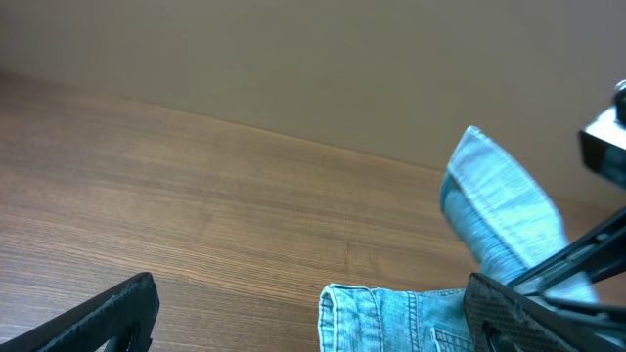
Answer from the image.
In the direction the fingers point, how far is the denim at (501, 213) ahead of the jaws, in meters? Round it. Return JSON.
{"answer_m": 0.08}

How far apart sideways are the gripper tips and the denim at (501, 213), and in what direction, in meters? Round it. Return JSON. Use signs: + is right.
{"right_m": 0.10}

